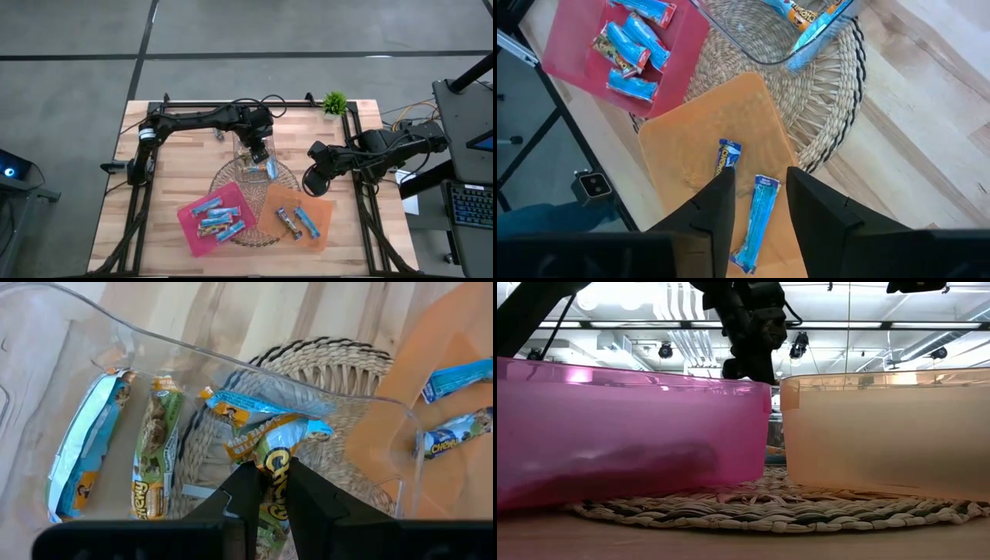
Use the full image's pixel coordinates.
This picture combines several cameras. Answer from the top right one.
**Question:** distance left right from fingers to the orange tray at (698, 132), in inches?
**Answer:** Should be 3.1 in to the left.

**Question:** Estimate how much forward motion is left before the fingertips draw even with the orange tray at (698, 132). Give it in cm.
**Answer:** Estimated 26.8 cm.

